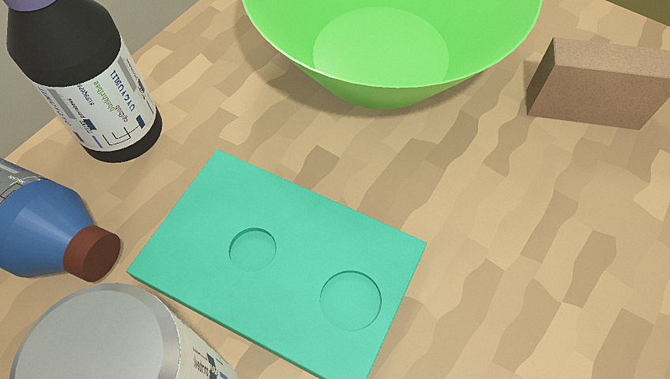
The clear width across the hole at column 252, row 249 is 1.1 inches.
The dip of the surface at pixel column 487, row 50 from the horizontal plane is 59 deg.
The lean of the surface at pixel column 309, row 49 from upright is 32 deg.
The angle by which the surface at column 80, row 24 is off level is 59 deg.
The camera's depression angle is 61 deg.
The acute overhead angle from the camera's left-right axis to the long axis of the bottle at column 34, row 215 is 24 deg.
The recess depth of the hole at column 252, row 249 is 0.2 inches.
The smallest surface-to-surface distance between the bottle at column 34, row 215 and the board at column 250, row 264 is 0.3 inches.
